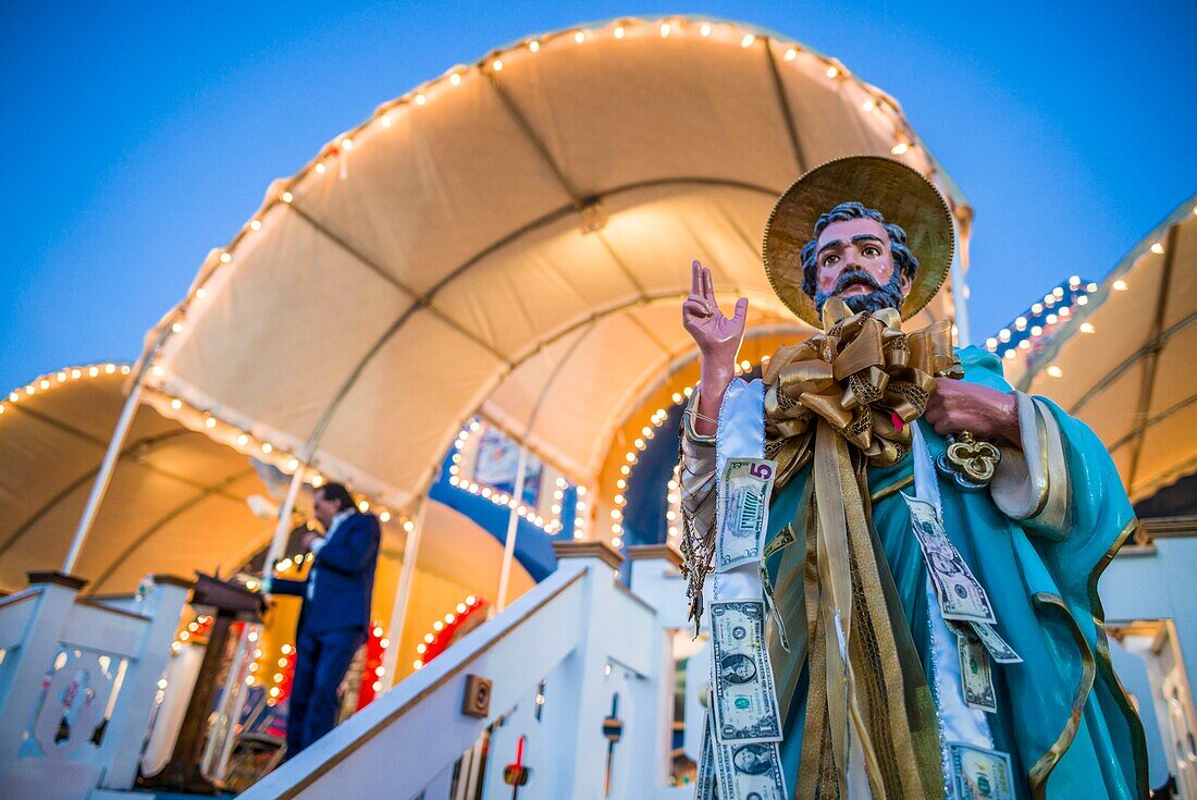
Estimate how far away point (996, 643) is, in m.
1.192
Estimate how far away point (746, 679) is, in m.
1.265
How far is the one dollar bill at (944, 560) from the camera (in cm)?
125.1
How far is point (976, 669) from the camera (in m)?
1.188
